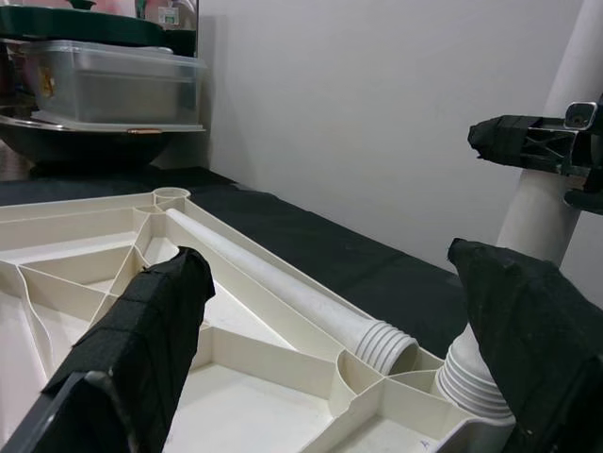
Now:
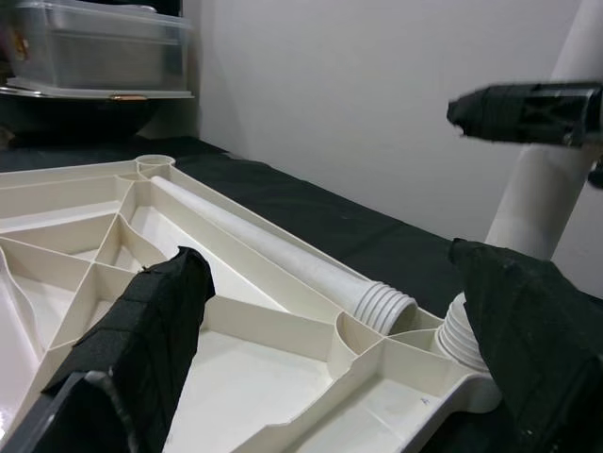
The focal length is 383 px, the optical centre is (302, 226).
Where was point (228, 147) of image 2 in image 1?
[236, 178]
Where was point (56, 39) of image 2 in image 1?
[80, 78]
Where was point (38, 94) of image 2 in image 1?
[60, 128]
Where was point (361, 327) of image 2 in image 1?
[362, 366]
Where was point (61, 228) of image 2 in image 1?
[78, 260]
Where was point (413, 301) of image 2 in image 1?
[414, 341]
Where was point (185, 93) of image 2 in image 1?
[197, 127]
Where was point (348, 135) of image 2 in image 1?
[354, 171]
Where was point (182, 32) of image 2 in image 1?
[196, 71]
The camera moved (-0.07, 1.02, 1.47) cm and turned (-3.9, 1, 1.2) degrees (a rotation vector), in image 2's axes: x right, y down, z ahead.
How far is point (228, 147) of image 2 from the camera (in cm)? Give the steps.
In image 1: (236, 178)
Lens distortion: small
With the camera's turn undone = (236, 178) rotated by (3.9, -1, -1.2) degrees = (227, 153)
Disparity in y = 153 - 147 = 6 px, too small to triangulate
Estimated depth: about 77.9 cm
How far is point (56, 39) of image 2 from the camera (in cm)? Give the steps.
In image 1: (80, 78)
Lens distortion: small
With the camera's turn undone = (80, 78) rotated by (3.9, -1, -1.2) degrees = (61, 50)
Disparity in y = 50 - 39 = 11 px
Pixels from centre = 50 - 226 = -176 px
Depth = (focal length * move down - pixels from centre * move ahead) / disparity = (383 * 1.02 - (-176) * 1.47) / 11 = (390.66 - (-258.72)) / 11 = 649.38 / 11 = 59.0 cm
